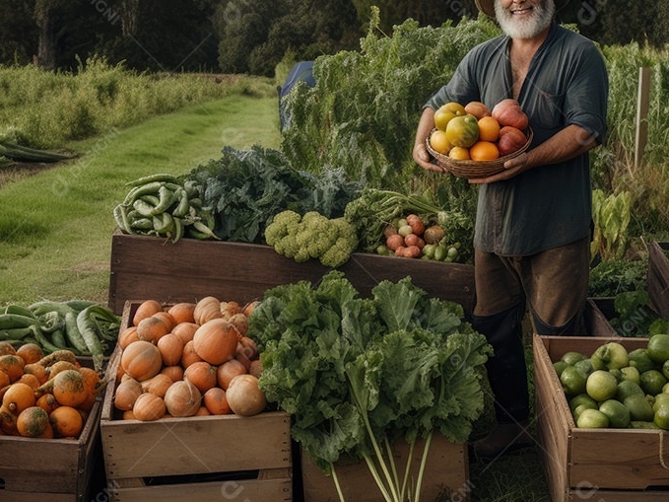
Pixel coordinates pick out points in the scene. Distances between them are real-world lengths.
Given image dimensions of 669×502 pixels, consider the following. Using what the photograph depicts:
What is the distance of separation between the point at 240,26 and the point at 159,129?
4226 centimetres

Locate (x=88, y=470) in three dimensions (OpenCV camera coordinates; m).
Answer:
(-1.13, 1.01, 3.79)

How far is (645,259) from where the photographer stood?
662 centimetres

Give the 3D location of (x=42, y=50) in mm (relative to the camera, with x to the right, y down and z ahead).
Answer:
(-16165, -11092, 45821)

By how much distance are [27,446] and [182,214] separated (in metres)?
2.42

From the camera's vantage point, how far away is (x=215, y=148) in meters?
19.4

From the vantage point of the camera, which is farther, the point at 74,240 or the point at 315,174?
the point at 74,240

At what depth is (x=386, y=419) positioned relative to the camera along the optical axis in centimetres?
368

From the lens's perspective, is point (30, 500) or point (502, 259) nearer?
point (30, 500)

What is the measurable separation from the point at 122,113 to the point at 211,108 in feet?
26.4

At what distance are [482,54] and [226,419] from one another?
2394 mm

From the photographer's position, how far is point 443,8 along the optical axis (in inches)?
1656

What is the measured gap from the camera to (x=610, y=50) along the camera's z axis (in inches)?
652

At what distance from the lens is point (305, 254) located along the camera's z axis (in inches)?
216

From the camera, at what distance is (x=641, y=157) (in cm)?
1003

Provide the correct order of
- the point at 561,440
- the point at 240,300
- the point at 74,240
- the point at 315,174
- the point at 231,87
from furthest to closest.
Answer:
the point at 231,87
the point at 74,240
the point at 315,174
the point at 240,300
the point at 561,440

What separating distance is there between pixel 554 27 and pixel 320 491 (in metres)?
2.65

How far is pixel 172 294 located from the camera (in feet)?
19.2

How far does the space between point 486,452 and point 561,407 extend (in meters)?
1.03

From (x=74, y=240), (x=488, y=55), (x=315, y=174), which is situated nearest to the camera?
(x=488, y=55)

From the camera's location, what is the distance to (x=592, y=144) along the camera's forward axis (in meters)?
3.99

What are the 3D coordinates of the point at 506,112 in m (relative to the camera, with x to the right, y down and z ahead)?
(0.86, -0.69, 4.09)

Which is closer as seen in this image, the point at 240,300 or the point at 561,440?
the point at 561,440
